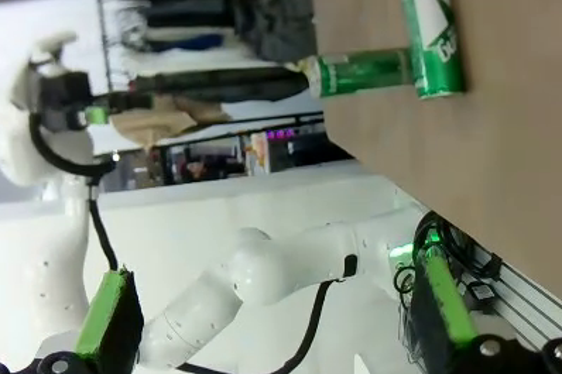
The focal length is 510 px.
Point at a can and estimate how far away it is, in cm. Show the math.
Position in the image: (437, 68)
Opposite edges: (409, 36), (456, 29)
Size in pixels = sqrt((456 - 409)^2 + (36 - 29)^2) = 48 px
Real size ≈ 4.8 cm
Distance from the camera = focal length * real size / size in pixels = 510 * 4.8 / 48 = 51.0 cm
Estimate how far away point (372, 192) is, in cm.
168.3
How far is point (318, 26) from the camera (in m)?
1.07
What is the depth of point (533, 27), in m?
0.38
